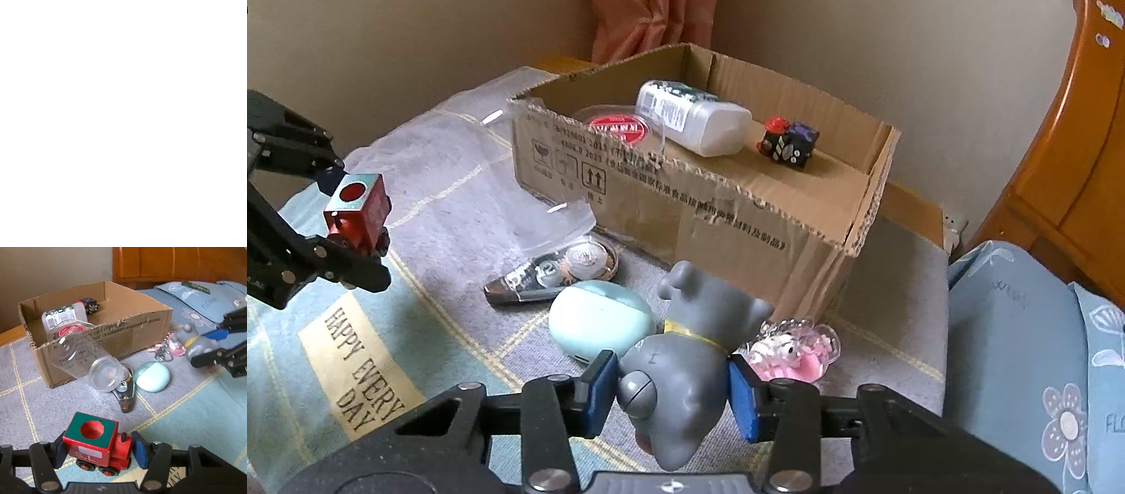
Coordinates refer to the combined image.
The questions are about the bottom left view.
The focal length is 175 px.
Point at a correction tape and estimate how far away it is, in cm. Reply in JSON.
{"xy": [125, 391], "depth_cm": 24.5}
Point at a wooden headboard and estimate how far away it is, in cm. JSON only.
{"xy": [173, 260], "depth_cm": 72.7}
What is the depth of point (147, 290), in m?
0.791
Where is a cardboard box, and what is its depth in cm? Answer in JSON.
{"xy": [94, 330], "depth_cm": 22.4}
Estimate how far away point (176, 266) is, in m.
0.762
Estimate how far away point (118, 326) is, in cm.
24.1
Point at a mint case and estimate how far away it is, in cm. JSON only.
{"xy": [153, 377], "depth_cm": 24.6}
